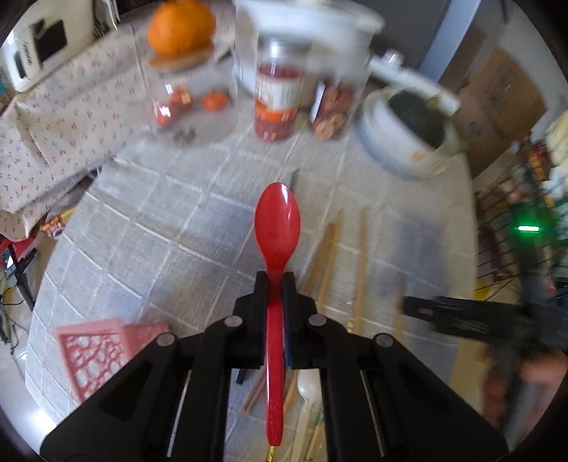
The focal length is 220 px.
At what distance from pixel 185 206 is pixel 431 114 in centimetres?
34.5

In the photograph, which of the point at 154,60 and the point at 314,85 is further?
the point at 314,85

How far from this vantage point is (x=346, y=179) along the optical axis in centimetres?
27.8

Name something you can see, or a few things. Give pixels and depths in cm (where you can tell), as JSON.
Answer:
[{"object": "grey checked tablecloth", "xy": [148, 227], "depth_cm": 22.9}, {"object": "pink lattice holder", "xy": [92, 352]}, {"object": "red spoon", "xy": [277, 227], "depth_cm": 12.7}]

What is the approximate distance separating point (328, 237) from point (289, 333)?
0.18m

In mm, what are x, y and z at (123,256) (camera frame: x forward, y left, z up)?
(211, 178, -37)

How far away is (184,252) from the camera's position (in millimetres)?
223

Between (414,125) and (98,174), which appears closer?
(414,125)

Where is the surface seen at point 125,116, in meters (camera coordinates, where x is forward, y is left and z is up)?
(0.359, 0.332, 0.239)

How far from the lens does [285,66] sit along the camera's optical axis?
0.19 m

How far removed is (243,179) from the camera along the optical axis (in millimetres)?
263

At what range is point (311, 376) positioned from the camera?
0.17 meters

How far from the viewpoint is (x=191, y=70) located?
0.19m

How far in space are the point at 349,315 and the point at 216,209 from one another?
0.630ft

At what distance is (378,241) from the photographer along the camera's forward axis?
0.817 ft

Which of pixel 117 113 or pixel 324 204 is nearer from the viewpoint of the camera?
pixel 324 204

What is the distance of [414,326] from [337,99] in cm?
30.6

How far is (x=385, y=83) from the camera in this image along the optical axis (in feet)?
0.99
